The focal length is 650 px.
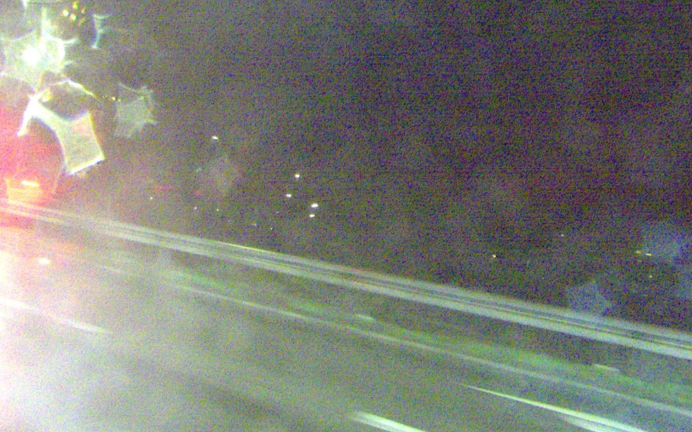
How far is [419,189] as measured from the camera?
1555 cm

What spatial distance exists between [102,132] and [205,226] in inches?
311

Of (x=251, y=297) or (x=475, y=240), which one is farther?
(x=475, y=240)

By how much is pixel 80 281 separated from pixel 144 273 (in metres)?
1.87

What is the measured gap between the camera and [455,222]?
43.7 feet

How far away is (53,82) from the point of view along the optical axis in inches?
974

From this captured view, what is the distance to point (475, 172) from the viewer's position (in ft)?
46.8

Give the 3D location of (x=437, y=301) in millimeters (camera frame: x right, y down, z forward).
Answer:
(1270, 1152, 9176)

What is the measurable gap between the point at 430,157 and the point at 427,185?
0.61 metres

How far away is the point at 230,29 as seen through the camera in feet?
10.0

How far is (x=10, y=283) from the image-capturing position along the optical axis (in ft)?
27.8

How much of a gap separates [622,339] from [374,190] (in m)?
7.35

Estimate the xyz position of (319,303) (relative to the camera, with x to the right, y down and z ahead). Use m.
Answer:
(-0.42, 1.34, 10.49)

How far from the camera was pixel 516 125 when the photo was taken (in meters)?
14.8

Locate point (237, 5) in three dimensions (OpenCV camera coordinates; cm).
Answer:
(-59, -110, 348)

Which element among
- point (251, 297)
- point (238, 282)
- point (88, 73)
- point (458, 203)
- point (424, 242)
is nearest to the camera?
point (251, 297)

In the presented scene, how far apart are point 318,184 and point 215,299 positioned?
543 centimetres

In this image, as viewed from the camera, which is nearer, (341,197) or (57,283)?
(57,283)

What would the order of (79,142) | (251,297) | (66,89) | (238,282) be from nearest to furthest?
(251,297), (238,282), (66,89), (79,142)

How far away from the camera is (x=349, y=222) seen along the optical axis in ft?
50.6

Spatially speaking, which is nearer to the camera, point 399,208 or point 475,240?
point 399,208

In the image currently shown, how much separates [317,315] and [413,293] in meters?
1.44

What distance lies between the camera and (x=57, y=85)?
24805 mm
